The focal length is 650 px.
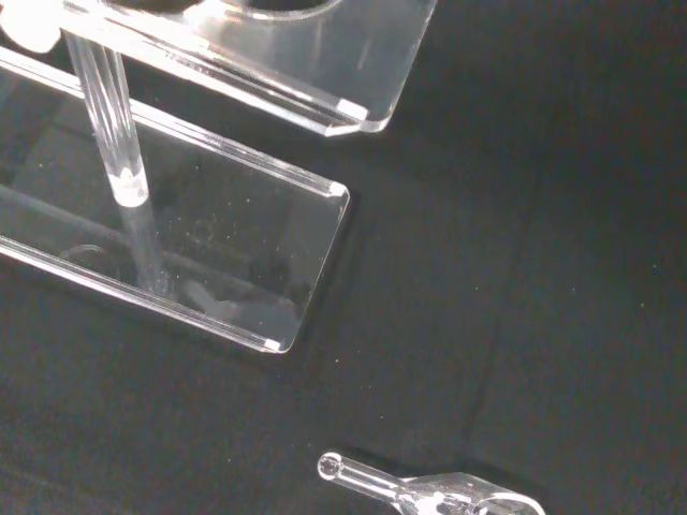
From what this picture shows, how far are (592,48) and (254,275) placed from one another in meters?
0.26

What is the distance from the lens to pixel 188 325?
31.0 centimetres

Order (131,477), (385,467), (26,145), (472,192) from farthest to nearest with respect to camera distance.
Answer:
1. (472,192)
2. (26,145)
3. (385,467)
4. (131,477)

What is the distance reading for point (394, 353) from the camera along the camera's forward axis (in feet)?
1.06

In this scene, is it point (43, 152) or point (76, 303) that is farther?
point (43, 152)

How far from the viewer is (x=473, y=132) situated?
380mm

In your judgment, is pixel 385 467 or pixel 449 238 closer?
pixel 385 467

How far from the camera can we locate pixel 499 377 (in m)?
0.33

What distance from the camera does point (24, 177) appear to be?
1.047ft

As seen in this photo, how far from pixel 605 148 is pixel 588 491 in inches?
7.77

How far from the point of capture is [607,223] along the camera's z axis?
0.38 m

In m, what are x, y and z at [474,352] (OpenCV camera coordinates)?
(0.065, 0.048, 0.332)

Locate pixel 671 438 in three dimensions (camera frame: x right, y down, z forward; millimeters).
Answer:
(165, 91, 336)

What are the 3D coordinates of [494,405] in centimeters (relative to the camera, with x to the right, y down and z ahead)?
(7.3, 7.2, 32.4)

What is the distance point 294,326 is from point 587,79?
24.5 cm

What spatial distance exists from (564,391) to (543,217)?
97 millimetres

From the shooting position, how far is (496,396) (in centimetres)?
32.6

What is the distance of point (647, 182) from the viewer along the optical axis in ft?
1.28

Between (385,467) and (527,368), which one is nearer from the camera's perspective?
(385,467)

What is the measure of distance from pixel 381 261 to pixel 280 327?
0.210 ft

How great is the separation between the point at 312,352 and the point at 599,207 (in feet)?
0.62

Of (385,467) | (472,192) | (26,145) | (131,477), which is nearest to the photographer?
(131,477)

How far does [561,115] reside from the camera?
0.40 metres
